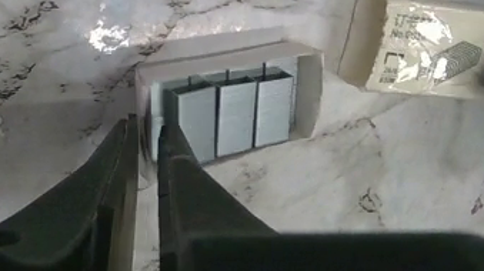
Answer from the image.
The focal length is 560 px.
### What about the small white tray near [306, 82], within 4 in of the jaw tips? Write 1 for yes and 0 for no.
1

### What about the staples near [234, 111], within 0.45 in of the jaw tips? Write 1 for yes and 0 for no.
0

